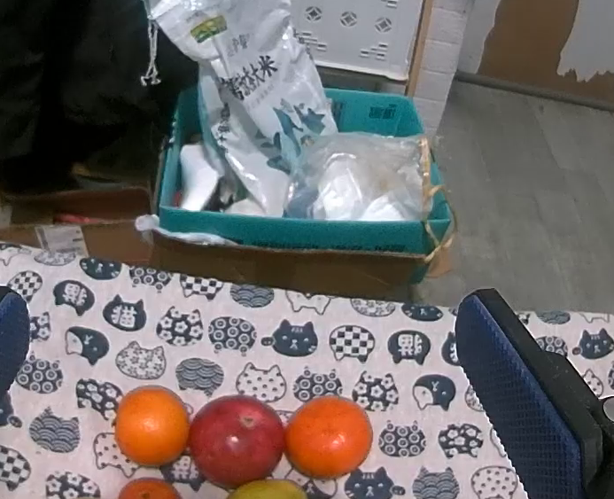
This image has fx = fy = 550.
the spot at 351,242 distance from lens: 647 mm
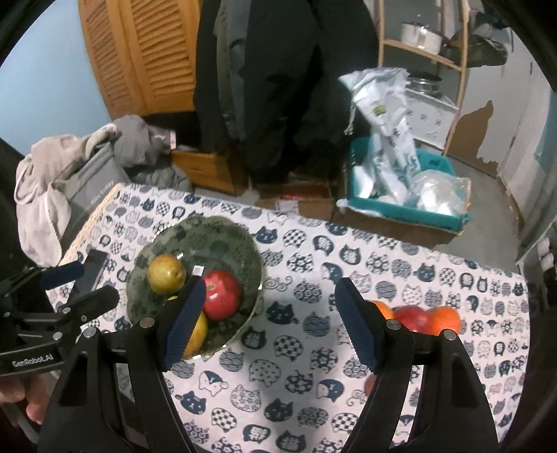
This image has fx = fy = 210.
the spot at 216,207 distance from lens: 427 mm
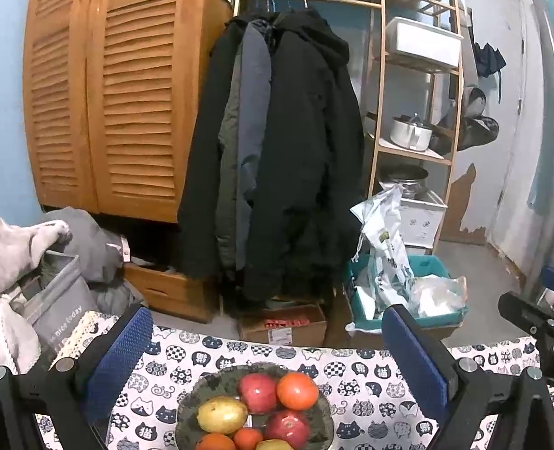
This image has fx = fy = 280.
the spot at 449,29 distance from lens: 756 mm
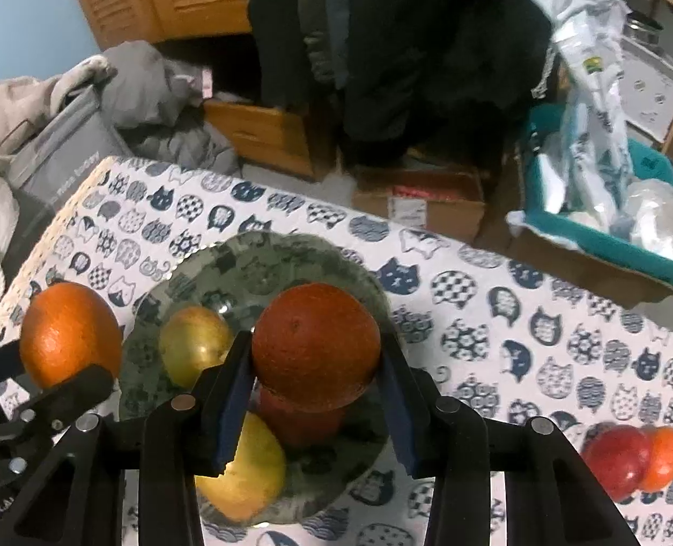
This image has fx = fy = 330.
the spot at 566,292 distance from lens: 261 mm
